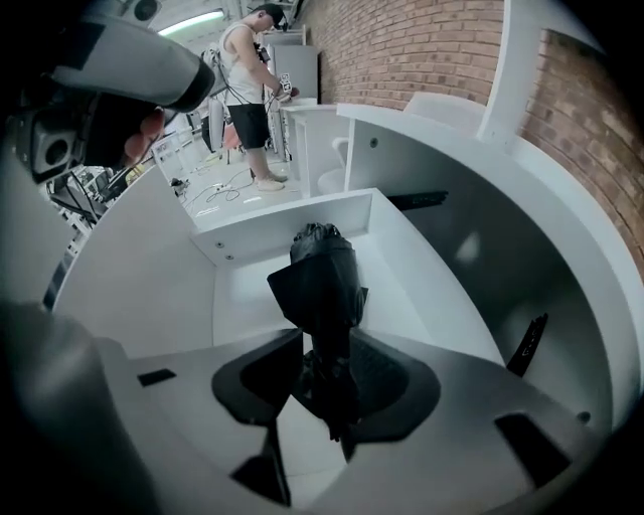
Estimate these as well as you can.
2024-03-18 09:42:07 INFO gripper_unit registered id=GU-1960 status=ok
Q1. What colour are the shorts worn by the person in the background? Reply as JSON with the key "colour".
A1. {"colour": "black"}

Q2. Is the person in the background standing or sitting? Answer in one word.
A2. Standing

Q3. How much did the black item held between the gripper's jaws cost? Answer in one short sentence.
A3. The photo can't show what the black item cost.

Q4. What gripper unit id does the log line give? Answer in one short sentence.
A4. The gripper unit id in the log line is GU-1960.

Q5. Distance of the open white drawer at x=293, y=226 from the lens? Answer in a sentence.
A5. That's 22.4 cm.

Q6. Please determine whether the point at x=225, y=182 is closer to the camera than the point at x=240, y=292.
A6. No.

